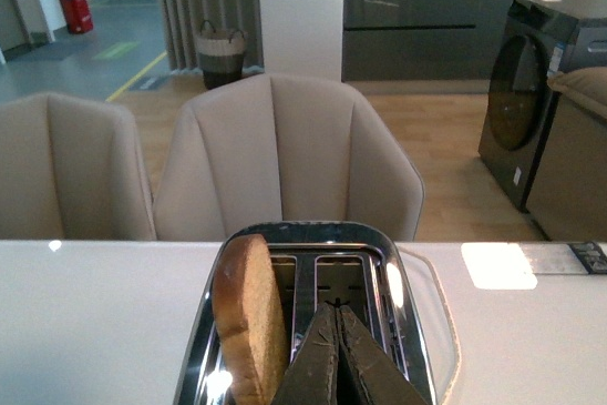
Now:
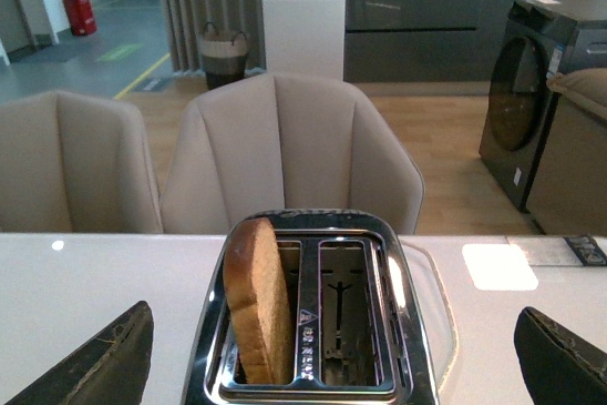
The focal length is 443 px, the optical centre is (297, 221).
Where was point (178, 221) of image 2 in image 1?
[172, 225]
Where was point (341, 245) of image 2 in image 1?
[339, 261]
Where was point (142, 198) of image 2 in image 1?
[135, 203]
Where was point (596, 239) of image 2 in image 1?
[601, 245]
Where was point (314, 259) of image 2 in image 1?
[310, 275]
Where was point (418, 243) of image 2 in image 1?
[418, 251]
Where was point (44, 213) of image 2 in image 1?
[35, 218]
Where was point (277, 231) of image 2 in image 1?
[271, 245]
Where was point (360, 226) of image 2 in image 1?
[359, 240]
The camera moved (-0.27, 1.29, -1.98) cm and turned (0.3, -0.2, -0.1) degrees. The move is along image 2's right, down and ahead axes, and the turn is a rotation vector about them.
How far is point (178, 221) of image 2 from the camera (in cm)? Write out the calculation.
In image 1: (172, 225)
Lens distortion: small
Without the rotation = (172, 225) rotated by (-0.3, 0.2, 0.1) degrees = (174, 227)
Disparity in y = 227 - 221 = 6 px, too small to triangulate
Depth by eye ≈ 78.3 cm
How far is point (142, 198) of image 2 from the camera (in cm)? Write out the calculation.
In image 1: (135, 203)
Lens distortion: small
Without the rotation = (135, 203) rotated by (-0.3, 0.2, 0.1) degrees = (137, 205)
Disparity in y = 205 - 198 = 7 px, too small to triangulate
Depth by eye ≈ 76.9 cm
